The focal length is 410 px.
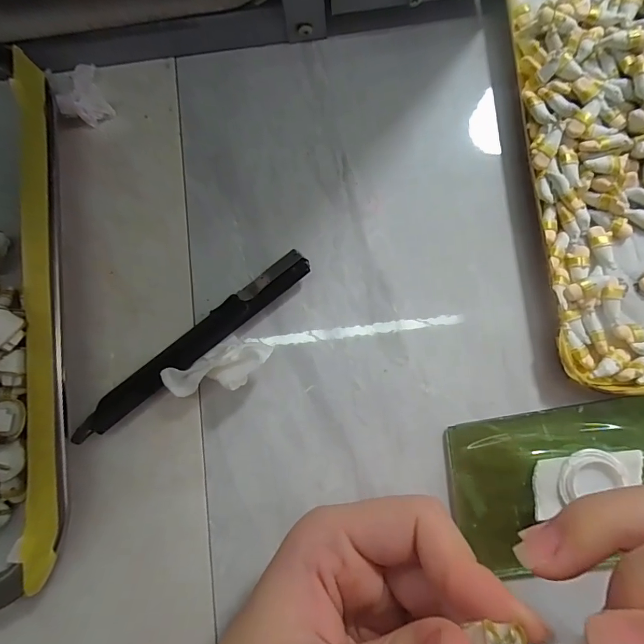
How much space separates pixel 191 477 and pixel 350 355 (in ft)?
0.306

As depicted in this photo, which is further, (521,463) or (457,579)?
(521,463)

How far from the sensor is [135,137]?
0.218 metres

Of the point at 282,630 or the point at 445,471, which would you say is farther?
the point at 445,471

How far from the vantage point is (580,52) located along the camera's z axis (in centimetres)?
19.4

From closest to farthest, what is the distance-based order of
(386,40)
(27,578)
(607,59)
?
(27,578)
(607,59)
(386,40)

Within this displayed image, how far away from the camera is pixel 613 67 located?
0.193 metres

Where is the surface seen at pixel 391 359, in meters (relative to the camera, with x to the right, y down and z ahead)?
(0.033, 0.018, 0.194)

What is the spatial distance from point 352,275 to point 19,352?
157mm

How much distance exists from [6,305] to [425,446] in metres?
0.208

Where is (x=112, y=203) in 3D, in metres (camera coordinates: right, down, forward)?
(-0.109, -0.062, 0.211)

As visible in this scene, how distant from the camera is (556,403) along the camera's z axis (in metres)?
0.188

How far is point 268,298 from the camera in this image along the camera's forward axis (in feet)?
0.625

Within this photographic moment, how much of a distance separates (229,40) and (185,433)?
204 millimetres

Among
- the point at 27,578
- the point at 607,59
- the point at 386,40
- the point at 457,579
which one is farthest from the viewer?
the point at 386,40

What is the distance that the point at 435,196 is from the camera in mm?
204

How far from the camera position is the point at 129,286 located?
0.670ft

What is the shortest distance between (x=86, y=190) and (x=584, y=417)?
10.32 inches

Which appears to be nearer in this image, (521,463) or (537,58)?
(521,463)

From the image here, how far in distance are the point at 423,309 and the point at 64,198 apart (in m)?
0.183

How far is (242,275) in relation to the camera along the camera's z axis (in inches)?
7.94

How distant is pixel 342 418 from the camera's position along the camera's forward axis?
192 mm

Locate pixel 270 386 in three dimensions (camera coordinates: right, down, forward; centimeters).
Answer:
(-2.5, 3.1, 19.5)
